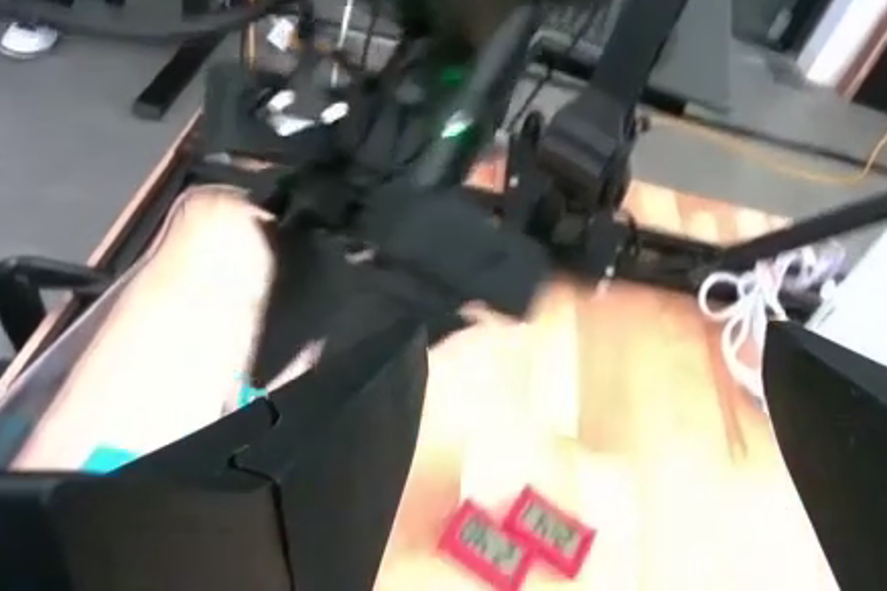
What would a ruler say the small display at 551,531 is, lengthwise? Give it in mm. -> It's about 62 millimetres long.
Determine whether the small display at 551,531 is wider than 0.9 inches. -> yep
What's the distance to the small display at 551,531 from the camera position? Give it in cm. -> I'd estimate 47.4 centimetres.
